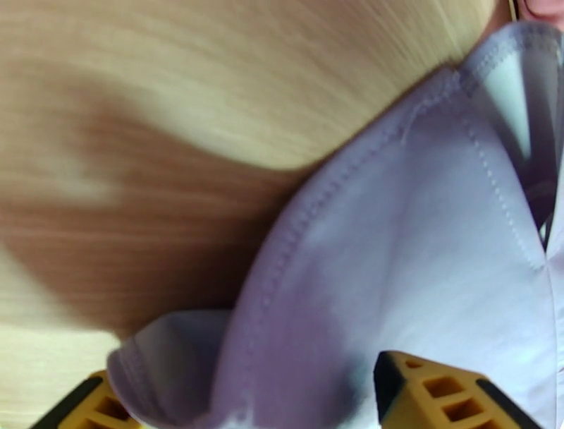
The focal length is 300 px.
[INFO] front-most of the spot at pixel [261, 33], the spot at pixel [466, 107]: The spot at pixel [261, 33]
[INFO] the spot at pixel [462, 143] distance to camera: 4 inches
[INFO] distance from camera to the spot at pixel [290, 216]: 3 inches
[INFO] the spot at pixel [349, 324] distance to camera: 3 inches
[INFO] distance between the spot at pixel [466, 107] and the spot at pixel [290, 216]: 3 inches
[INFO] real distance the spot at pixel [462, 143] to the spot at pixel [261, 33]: 3 inches
